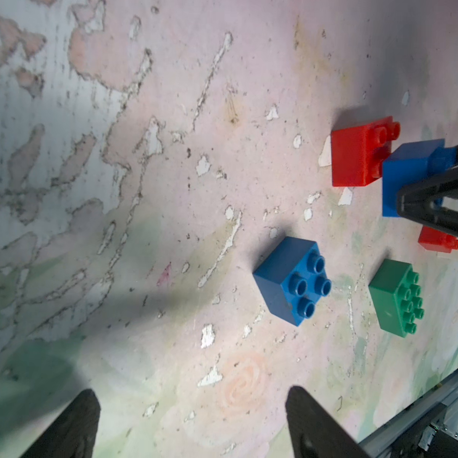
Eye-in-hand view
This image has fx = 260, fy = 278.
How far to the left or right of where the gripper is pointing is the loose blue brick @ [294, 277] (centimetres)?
5.0 right
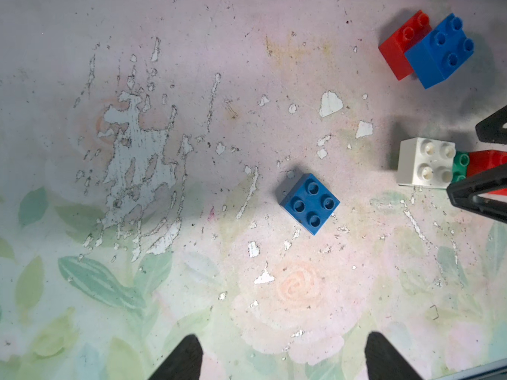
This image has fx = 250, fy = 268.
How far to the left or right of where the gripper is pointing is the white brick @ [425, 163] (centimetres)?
10.6 right
